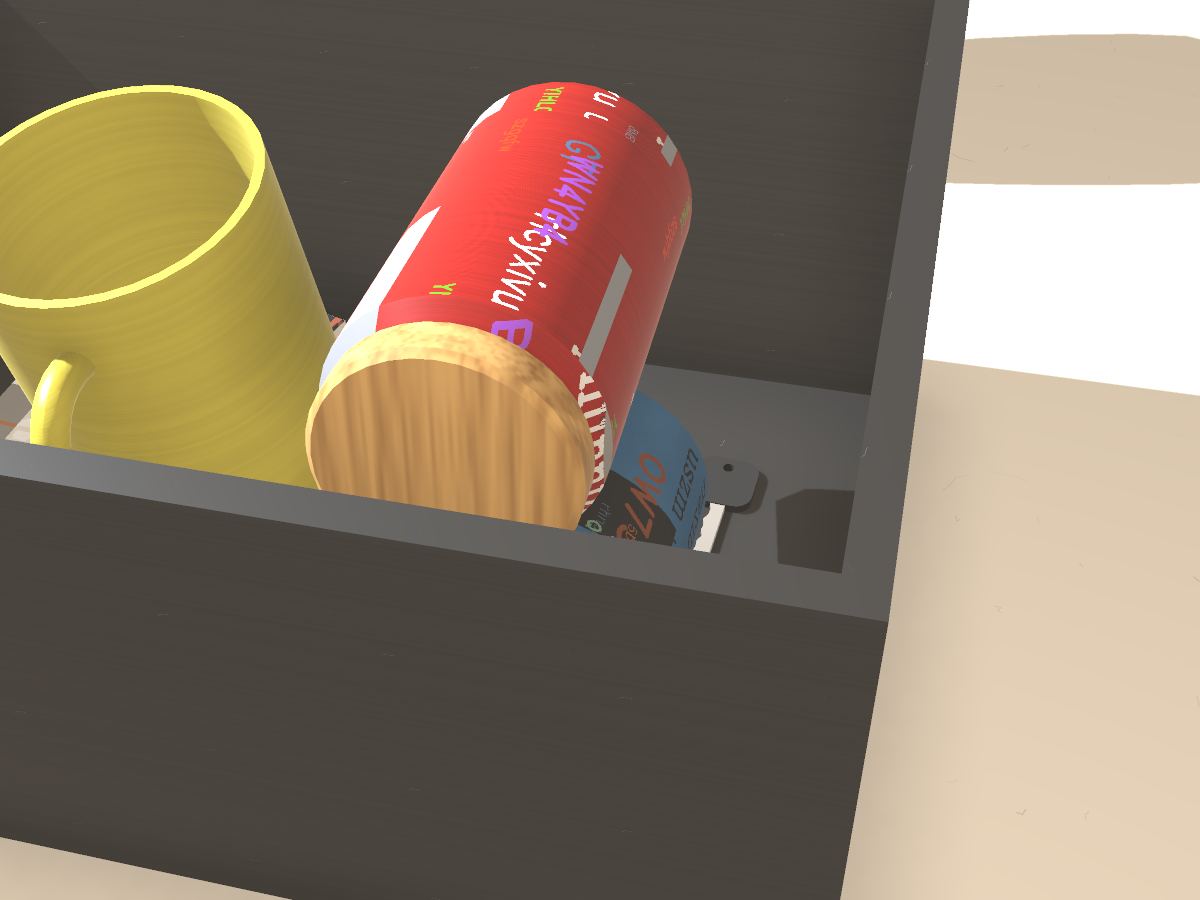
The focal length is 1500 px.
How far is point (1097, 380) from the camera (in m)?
0.592
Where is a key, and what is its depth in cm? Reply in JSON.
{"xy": [725, 494], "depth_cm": 54.4}
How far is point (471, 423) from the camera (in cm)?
35.3
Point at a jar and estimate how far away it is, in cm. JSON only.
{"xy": [510, 316], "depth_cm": 35.6}
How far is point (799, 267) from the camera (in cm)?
55.0
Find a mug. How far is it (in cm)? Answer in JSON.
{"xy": [181, 330], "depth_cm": 39.7}
